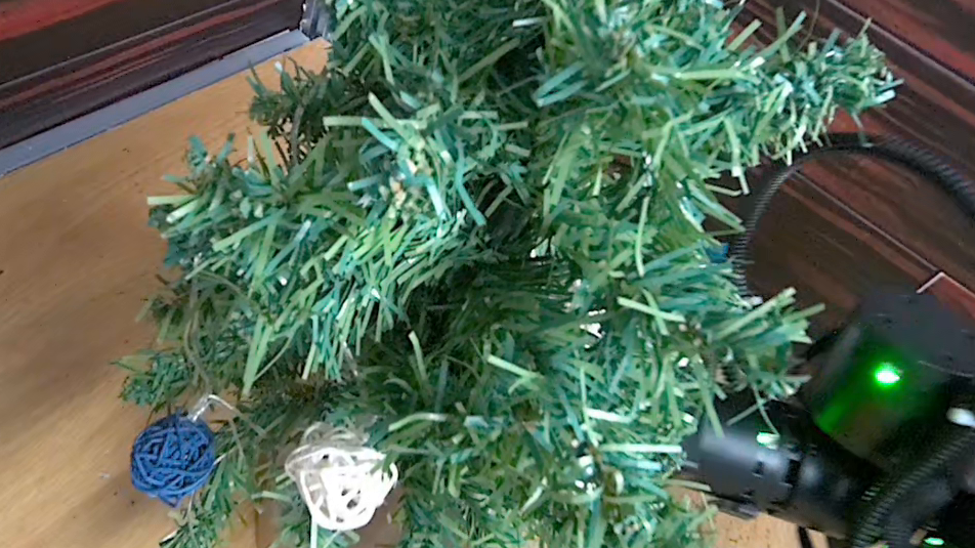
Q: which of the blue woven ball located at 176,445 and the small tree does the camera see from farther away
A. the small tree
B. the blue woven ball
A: B
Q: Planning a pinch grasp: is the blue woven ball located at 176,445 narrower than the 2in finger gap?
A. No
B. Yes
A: B
